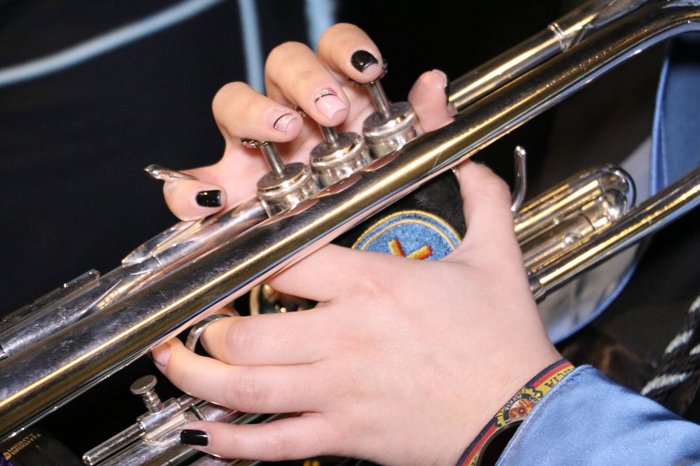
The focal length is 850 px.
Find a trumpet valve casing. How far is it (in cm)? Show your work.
Pixel: (286, 188)
Opposite edges: (261, 200), (312, 174)
Apparent size = √((312 - 261)² + (200 - 174)²) = 57 px
Real size ≈ 2.3 cm
Distance from the camera = focal length · real size / apparent size = 850 · 2.3 / 57 = 34.3 cm
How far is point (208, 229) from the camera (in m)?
0.361
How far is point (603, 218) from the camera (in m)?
0.421
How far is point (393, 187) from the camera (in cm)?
32.3
